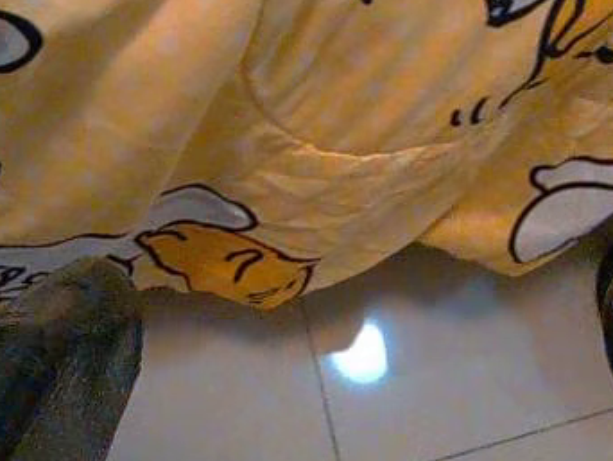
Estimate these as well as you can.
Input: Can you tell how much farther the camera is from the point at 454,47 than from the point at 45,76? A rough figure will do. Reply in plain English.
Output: With the point at 45,76 set to zero depth, the point at 454,47 sits at 3in.
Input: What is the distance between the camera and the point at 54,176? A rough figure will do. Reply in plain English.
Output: From the lens, the point at 54,176 is about 15in away.
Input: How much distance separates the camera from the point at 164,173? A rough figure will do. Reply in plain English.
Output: The point at 164,173 lies at roughly 16in from the camera.
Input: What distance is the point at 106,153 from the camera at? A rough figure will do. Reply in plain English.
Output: From the viewpoint of this photo, the point at 106,153 is 15in away.
